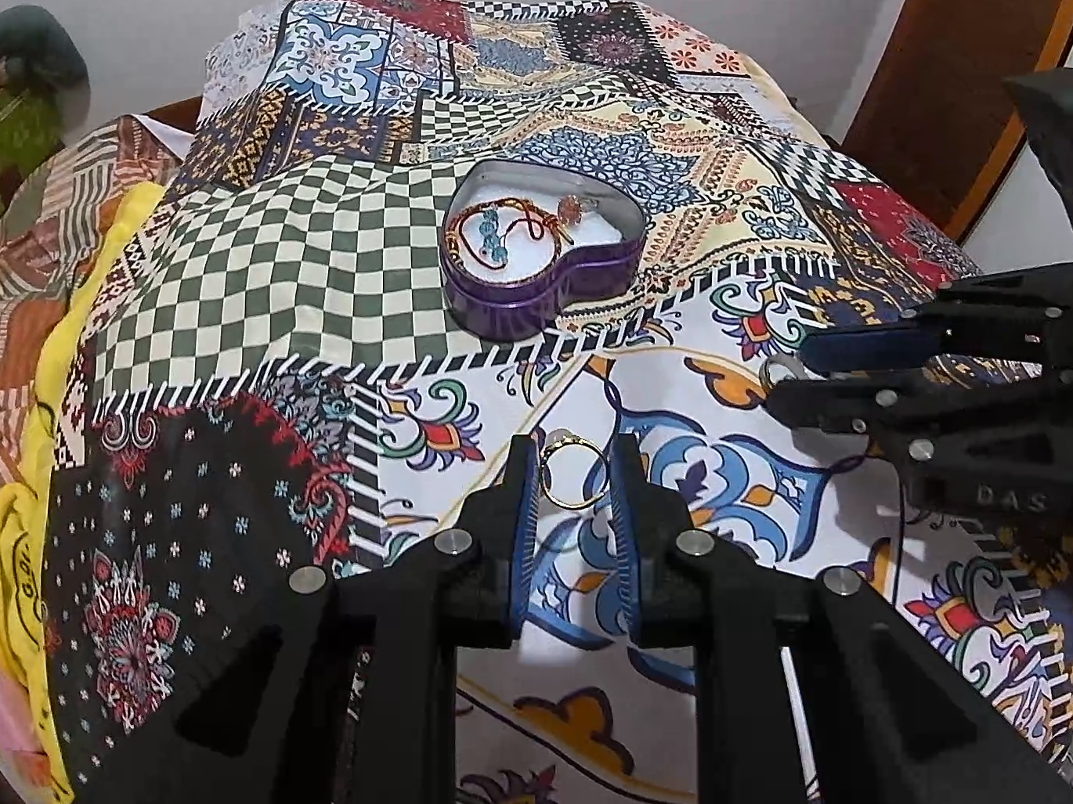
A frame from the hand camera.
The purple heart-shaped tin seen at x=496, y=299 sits 0.20 m from the camera.
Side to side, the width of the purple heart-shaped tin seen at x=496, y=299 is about 0.09 m.
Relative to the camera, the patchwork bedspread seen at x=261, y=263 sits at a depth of 0.20 m.
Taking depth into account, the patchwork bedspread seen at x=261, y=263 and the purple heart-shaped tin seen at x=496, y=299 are 0.12 m apart.
